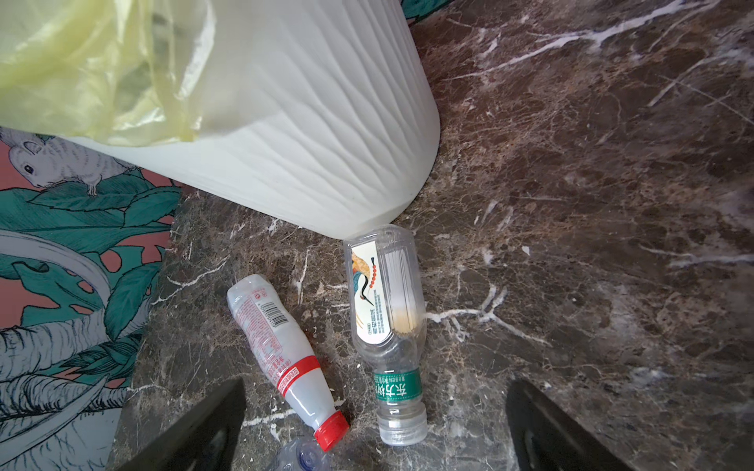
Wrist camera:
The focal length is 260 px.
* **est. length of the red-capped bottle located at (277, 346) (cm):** 19.9
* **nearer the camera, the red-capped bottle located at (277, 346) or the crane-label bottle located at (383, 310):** crane-label bottle
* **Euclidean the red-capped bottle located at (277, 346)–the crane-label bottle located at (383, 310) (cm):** 13.6
